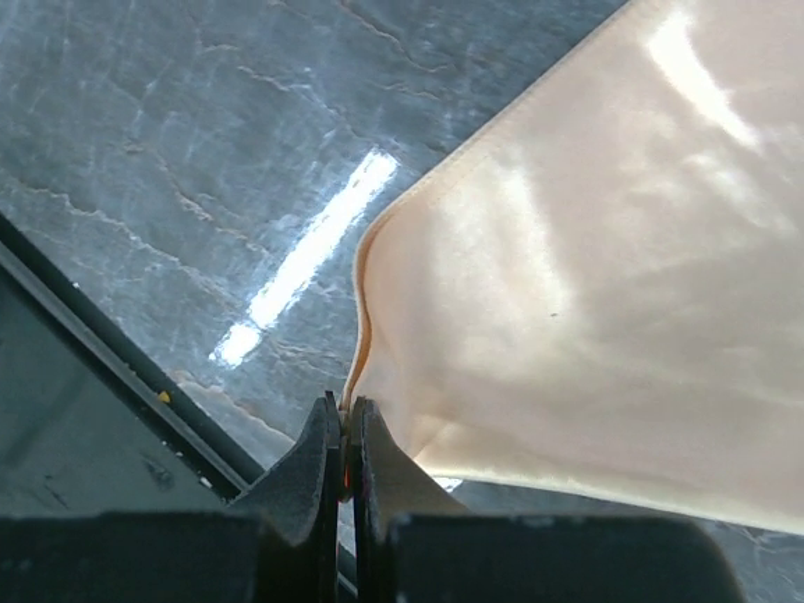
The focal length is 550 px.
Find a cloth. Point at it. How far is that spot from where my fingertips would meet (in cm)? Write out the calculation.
Where the fingertips would meet: at (348, 411), depth ≈ 14.9 cm
Cloth: at (583, 293), depth ≈ 19.1 cm
Ahead = object depth - fingertip depth = 19.1 - 14.9 = 4.2 cm
Right of the fingertips ≈ 8.2 cm
Down from the fingertips ≈ -3.6 cm
Distance = √(ahead² + right² + down²) = √(4.2² + 8.2² + (-3.6)²) = 9.9 cm
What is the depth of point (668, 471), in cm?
19.3
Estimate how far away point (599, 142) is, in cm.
18.3
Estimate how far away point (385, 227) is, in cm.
20.3
